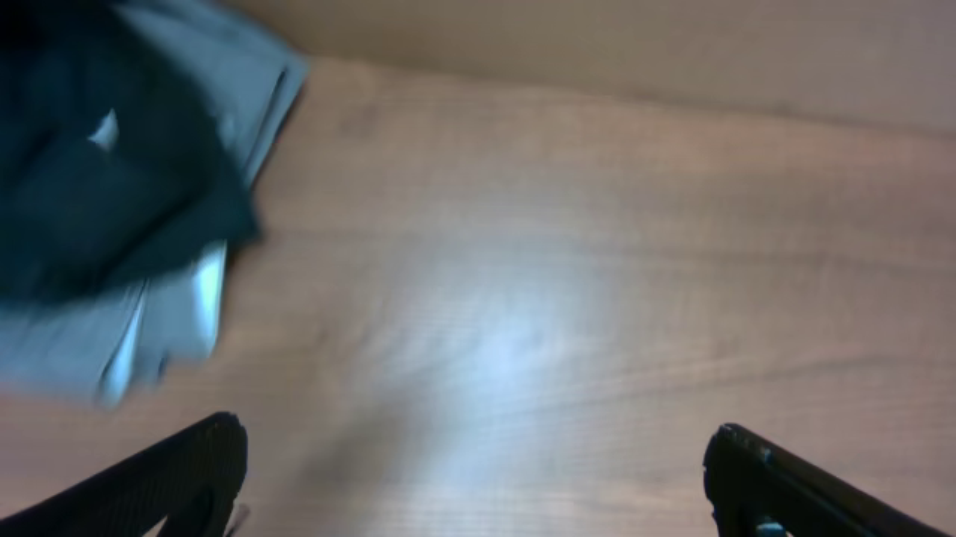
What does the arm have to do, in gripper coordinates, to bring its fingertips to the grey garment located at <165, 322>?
20.6cm left, 9.8cm down, 19.6cm forward
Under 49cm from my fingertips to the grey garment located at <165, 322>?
Yes
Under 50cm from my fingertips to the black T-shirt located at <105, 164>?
Yes
